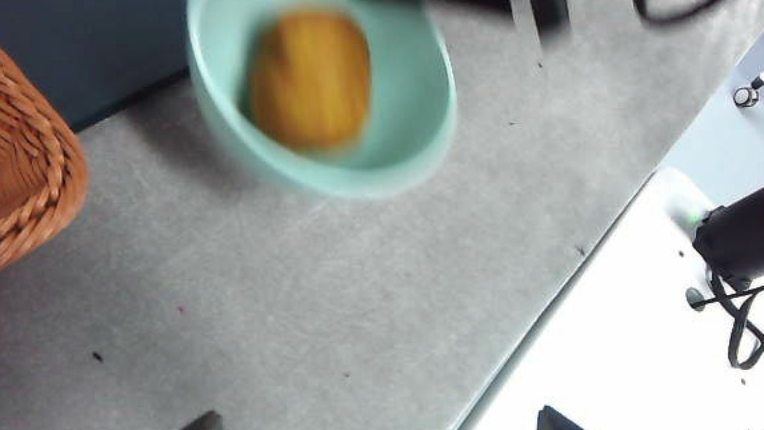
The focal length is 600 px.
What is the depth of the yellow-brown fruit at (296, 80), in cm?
31.0
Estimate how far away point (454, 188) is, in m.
0.405
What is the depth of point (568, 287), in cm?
41.9
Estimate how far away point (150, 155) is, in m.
0.322
